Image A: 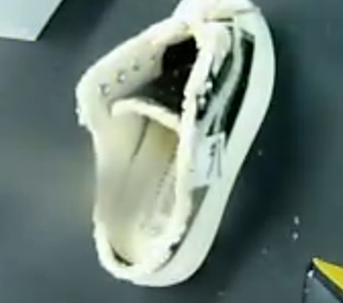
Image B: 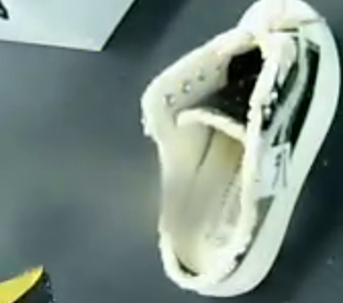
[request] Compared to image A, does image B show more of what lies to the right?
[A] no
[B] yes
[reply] [A] no
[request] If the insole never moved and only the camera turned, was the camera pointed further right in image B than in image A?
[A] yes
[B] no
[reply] [B] no
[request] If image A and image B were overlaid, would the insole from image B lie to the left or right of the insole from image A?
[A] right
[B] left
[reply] [A] right
